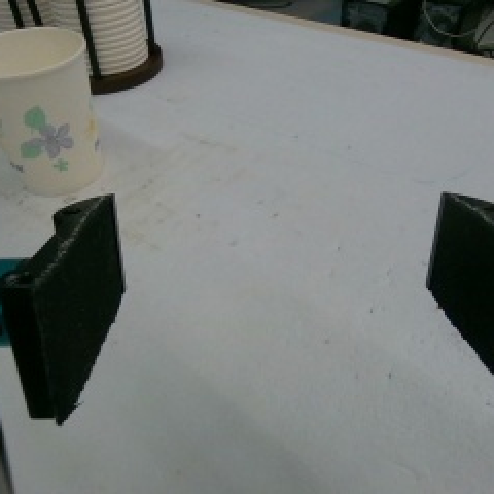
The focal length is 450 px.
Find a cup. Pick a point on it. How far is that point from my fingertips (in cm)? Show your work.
Where the fingertips would meet: pixel (275, 272), depth ≈ 11.2 cm
Cup: pixel (46, 138), depth ≈ 25.0 cm
Forward = object depth - fingertip depth = 25.0 - 11.2 = 13.8 cm
Right of the fingertips ≈ -11.7 cm
Down from the fingertips ≈ -6.7 cm
Straight-line distance = sqrt(forward^2 + right^2 + down^2) = sqrt(13.8^2 + (-11.7)^2 + (-6.7)^2) = 19.3 cm
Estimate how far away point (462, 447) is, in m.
0.161
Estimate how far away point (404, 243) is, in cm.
23.6
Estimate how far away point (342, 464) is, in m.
0.158
